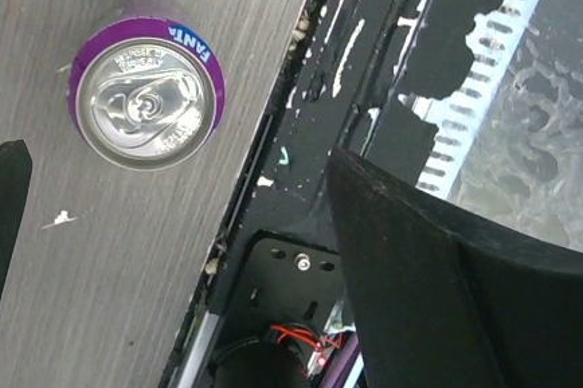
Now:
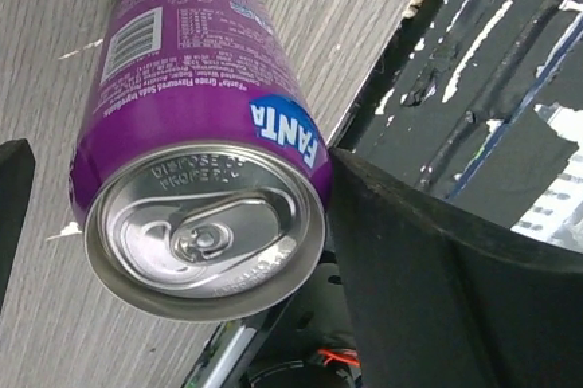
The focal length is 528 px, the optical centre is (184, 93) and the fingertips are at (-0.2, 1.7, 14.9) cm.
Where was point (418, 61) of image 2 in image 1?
[309, 65]
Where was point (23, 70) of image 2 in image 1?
[31, 81]
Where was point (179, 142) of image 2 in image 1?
[126, 39]
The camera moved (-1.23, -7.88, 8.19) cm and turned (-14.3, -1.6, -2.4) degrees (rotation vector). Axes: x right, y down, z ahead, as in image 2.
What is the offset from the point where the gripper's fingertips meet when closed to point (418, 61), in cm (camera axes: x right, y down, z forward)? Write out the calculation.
Match in image 1: (309, 65)
Lens distortion: small
Without the rotation = (309, 65) rotated by (14.3, 1.6, 2.4) degrees = (335, -66)
Disparity in y = -66 − 61 = -127 px
Pixels from centre = -66 − 93 = -159 px
Depth = (focal length × move down − pixels from centre × move ahead) / disparity = (528 × (-7.88) − (-159) × 8.19) / (-127) = (-4160.64 − (-1302.21)) / (-127) = -2858.43 / (-127) = 22.5 cm
Right of the camera = (x − centre x) × depth / focal length = (418 − 184) × 22.5 / 528 = 10.0 cm
Down from the camera = (y − centre y) × depth / focal length = (61 − 93) × 22.5 / 528 = -1.4 cm
Offset = (right, down, depth) − fingertips = (10.0, -1.4, 22.5) − (-0.2, 1.7, 14.9) = (10.2, -3.1, 7.6) cm
Between the fingers? no
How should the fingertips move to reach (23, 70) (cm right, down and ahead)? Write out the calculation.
Match in image 1: (31, 81)
Lens distortion: small
Without the rotation = (31, 81) rotated by (14.3, 1.6, 2.4) degrees = (45, -60)
Disparity in y = -60 − 70 = -130 px
Pixels from centre = -60 − 93 = -153 px
Depth = (focal length × move down − pixels from centre × move ahead) / disparity = (528 × (-7.88) − (-153) × 8.19) / (-130) = (-4160.64 − (-1253.07)) / (-130) = -2907.57 / (-130) = 22.4 cm
Right of the camera = (x − centre x) × depth / focal length = (23 − 184) × 22.4 / 528 = -6.8 cm
Down from the camera = (y − centre y) × depth / focal length = (70 − 93) × 22.4 / 528 = -1.0 cm
Offset = (right, down, depth) − fingertips = (-6.8, -1.0, 22.4) − (-0.2, 1.7, 14.9) = (-6.6, -2.7, 7.5) cm
Between the fingers? no
